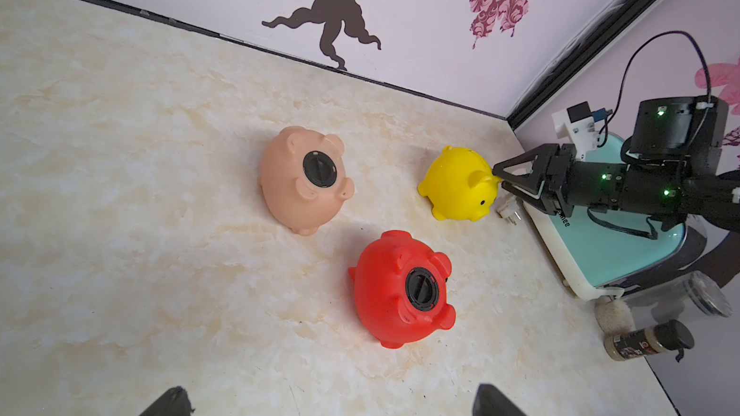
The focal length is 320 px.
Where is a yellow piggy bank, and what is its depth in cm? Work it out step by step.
Position in the image: (459, 186)
Endpoints: (429, 169), (490, 206)
Apparent size = sqrt((490 - 429)**2 + (206 - 169)**2) = 71 px
Real size ~ 10.8 cm
Depth = focal length * real size / apparent size = 320 * 10.8 / 71 = 48.7 cm
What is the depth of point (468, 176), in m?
0.486
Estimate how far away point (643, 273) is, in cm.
54.1
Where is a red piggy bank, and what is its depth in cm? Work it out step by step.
Position in the image: (398, 275)
Endpoints: (355, 297), (446, 278)
Apparent size = sqrt((446 - 355)**2 + (297 - 278)**2) = 93 px
Real size ~ 10.2 cm
Depth = focal length * real size / apparent size = 320 * 10.2 / 93 = 35.1 cm
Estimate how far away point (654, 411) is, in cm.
51.3
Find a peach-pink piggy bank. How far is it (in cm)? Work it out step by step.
Position in the image: (307, 186)
Endpoints: (272, 214), (338, 137)
Apparent size = sqrt((338 - 272)**2 + (214 - 137)**2) = 101 px
Real size ~ 11.6 cm
Depth = focal length * real size / apparent size = 320 * 11.6 / 101 = 36.8 cm
